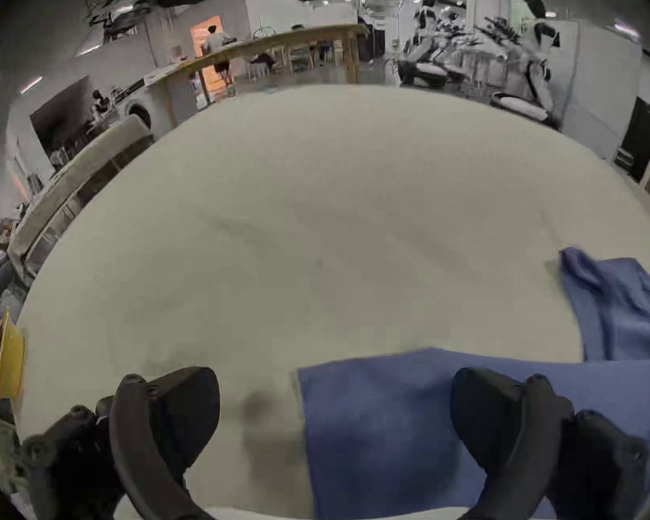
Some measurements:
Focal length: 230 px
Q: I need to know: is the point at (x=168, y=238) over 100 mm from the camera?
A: Yep.
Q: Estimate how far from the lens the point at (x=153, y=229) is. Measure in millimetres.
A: Approx. 206 mm.
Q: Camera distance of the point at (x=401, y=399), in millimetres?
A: Approx. 87 mm.
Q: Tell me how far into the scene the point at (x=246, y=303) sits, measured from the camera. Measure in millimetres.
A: Approx. 135 mm.
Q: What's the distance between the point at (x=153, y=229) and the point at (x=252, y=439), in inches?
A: Approx. 9.2 in.
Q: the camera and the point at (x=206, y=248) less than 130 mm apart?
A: Nope.
